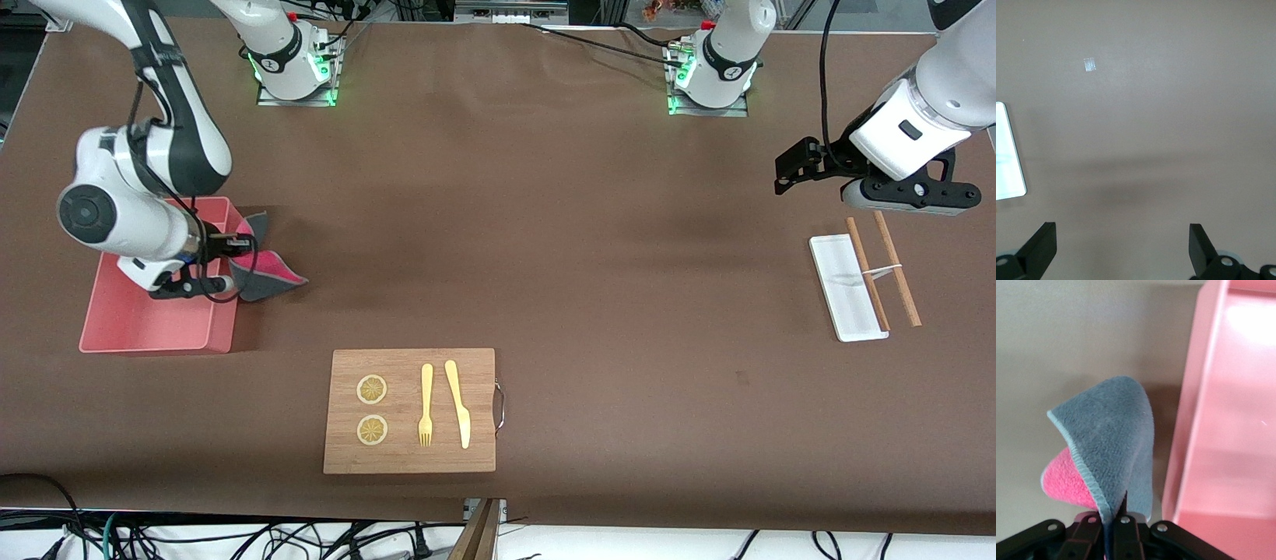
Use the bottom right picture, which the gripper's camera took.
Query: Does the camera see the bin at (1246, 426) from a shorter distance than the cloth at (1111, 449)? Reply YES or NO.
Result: NO
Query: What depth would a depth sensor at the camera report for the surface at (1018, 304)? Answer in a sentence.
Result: I'd estimate 24.6 centimetres.
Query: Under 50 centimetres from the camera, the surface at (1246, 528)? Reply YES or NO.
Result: YES
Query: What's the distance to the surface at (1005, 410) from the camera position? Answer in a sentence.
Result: The depth is 28.9 centimetres.
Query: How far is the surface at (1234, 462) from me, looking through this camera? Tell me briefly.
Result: About 31.9 centimetres.
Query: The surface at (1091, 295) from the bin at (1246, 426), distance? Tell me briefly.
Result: approx 24.8 centimetres
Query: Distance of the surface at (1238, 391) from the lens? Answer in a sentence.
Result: The camera is 28.4 centimetres from the surface at (1238, 391).
